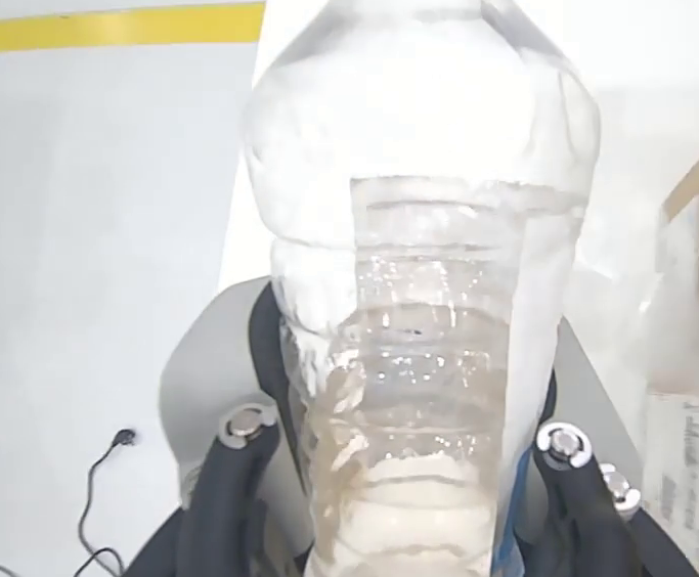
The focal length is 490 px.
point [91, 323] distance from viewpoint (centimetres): 128.7
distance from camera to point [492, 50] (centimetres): 7.5
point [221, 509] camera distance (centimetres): 7.5
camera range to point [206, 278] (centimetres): 120.2
